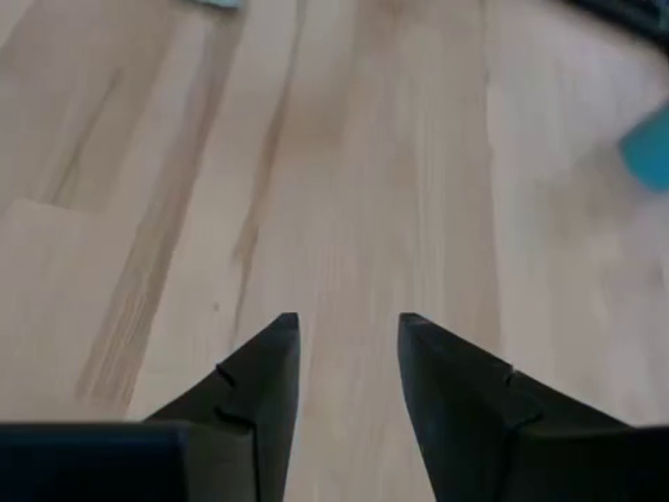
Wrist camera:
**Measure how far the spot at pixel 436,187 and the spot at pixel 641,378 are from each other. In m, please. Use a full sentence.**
The spot at pixel 641,378 lies at a distance from the spot at pixel 436,187 of about 0.215 meters.

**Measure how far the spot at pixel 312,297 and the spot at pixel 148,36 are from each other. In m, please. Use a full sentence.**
The spot at pixel 148,36 lies at a distance from the spot at pixel 312,297 of about 0.222 meters.

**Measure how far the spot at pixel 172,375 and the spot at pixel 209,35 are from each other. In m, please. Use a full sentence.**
The spot at pixel 209,35 lies at a distance from the spot at pixel 172,375 of about 0.254 meters.

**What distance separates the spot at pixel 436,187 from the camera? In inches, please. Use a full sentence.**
The range from the camera to the spot at pixel 436,187 is 14.2 inches.

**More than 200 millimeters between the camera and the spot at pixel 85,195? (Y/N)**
Y

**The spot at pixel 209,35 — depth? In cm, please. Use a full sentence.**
In camera coordinates, the spot at pixel 209,35 has a depth of 33.8 centimeters.

